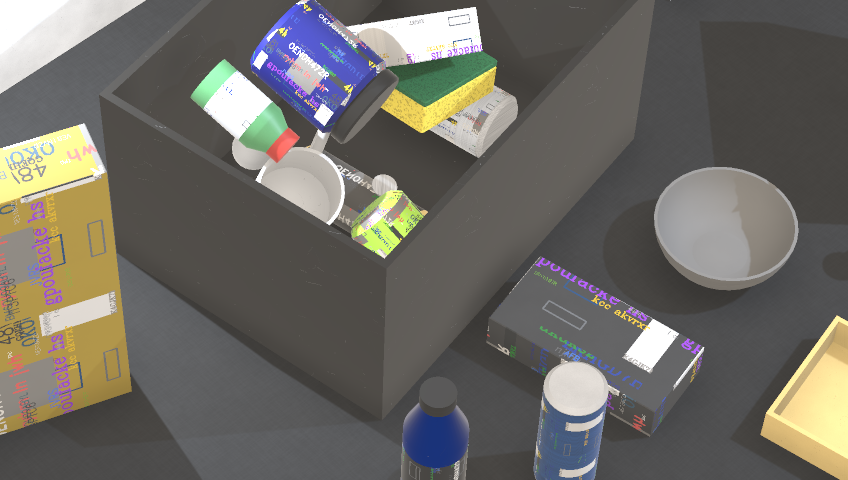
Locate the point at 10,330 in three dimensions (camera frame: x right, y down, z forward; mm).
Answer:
(-337, 74, 2024)

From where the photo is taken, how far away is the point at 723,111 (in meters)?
2.378

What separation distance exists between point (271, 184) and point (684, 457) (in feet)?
1.448

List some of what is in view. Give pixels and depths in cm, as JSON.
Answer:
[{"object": "bottle", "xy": [244, 111], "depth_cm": 211.6}, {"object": "can", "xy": [570, 422], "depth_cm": 201.5}]

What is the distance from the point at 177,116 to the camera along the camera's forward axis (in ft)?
7.227

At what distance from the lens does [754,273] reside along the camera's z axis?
7.386 feet

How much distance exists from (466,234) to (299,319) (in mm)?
162

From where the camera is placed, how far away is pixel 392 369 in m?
2.109

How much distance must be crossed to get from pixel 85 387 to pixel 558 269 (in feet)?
1.408

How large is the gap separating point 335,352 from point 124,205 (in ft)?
0.769

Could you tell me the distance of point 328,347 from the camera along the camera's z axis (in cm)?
212.4

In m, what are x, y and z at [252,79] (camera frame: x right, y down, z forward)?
(-0.158, -0.148, 2.292)

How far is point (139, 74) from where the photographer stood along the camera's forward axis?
2105mm

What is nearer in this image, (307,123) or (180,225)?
(180,225)

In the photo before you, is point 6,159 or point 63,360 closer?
point 6,159

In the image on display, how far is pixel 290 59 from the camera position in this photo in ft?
6.954

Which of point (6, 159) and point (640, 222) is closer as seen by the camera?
point (6, 159)

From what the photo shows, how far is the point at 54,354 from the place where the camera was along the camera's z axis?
2074 mm
